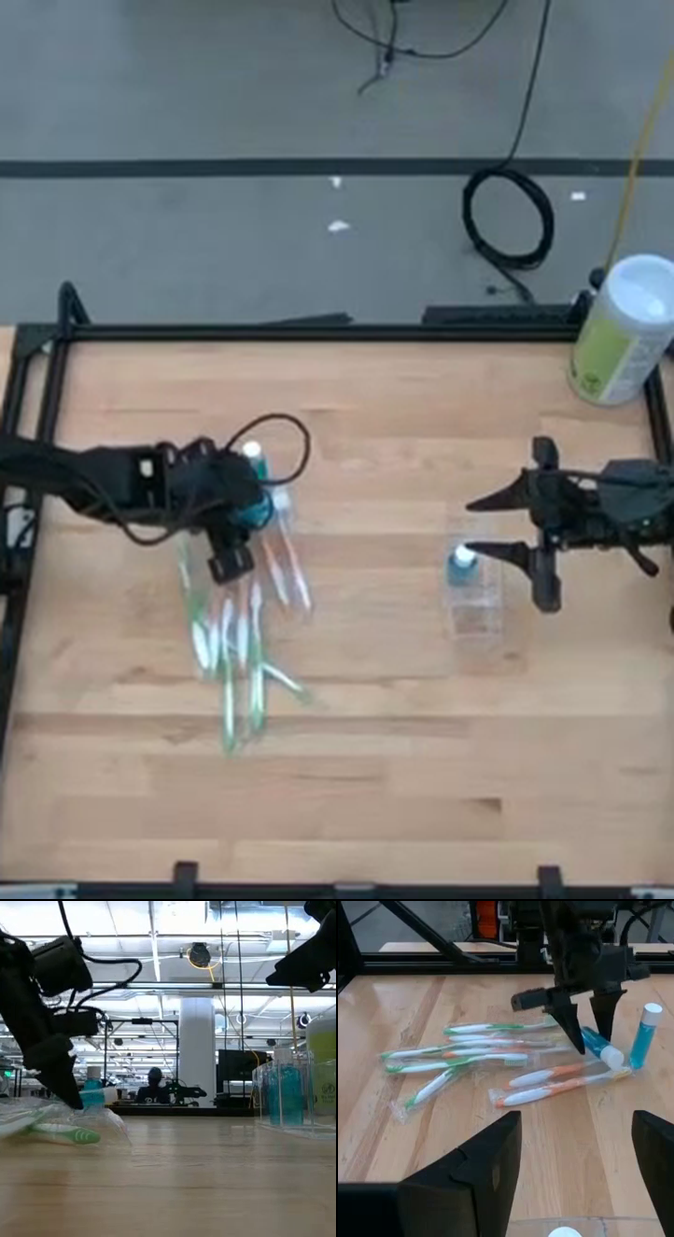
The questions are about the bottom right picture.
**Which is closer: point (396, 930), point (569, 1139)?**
Point (569, 1139)

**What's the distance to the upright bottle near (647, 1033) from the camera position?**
35.3 cm

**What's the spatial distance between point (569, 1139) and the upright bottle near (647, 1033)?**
16.4 cm

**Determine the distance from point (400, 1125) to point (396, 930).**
338.2 cm

